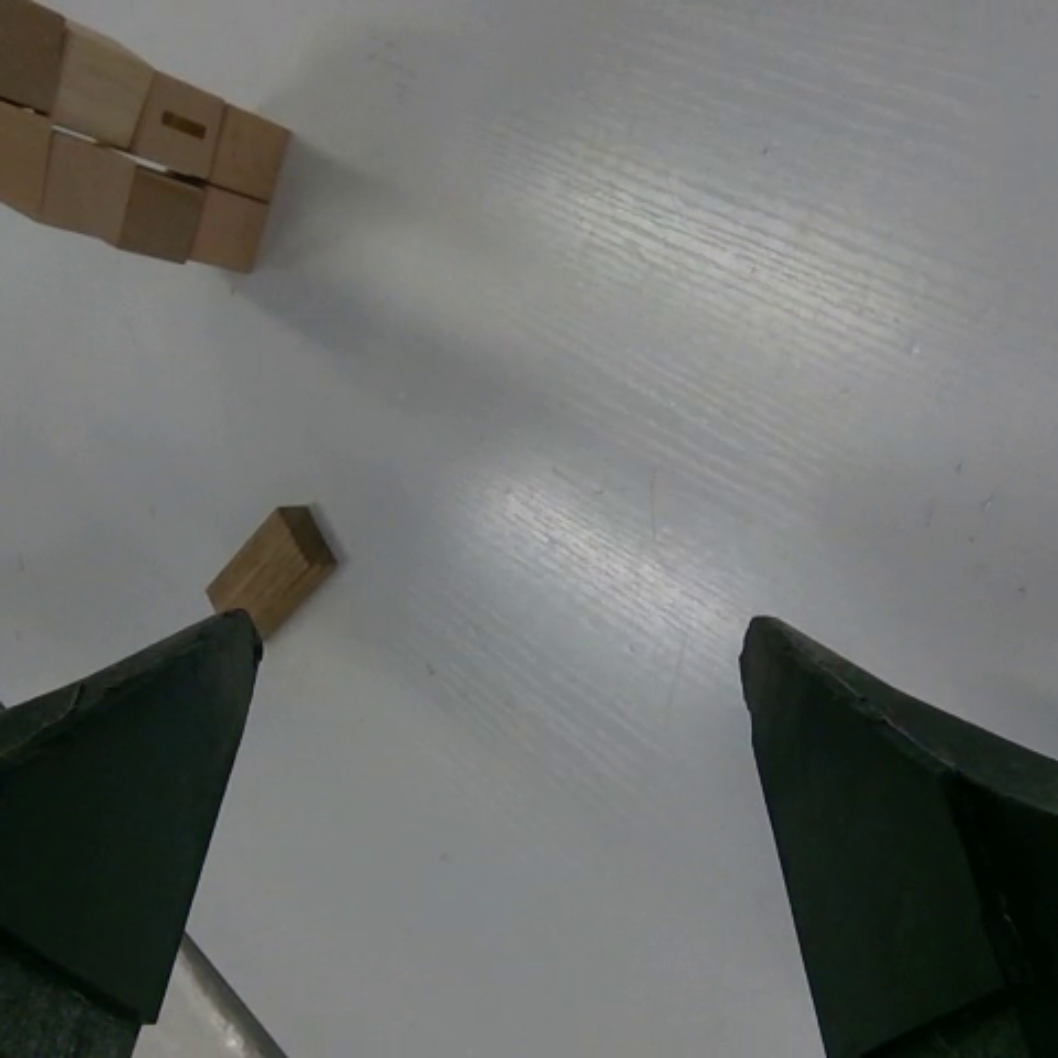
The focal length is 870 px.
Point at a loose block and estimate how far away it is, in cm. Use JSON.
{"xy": [267, 569], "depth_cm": 34.0}
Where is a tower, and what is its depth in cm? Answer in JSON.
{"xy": [91, 133], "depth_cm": 28.9}
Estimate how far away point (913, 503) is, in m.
0.22
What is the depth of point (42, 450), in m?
0.46
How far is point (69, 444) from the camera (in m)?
0.44
